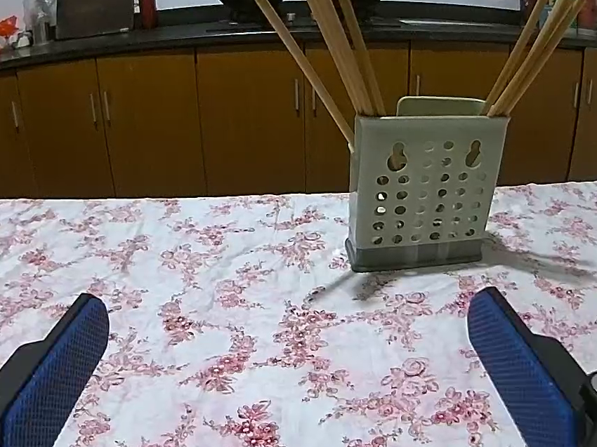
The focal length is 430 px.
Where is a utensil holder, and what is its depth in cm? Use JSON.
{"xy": [424, 172], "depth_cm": 34.5}
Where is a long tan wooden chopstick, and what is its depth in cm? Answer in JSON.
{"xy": [350, 26], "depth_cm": 29.6}
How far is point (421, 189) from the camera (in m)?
0.351
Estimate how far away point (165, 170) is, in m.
1.604
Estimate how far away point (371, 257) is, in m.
0.378
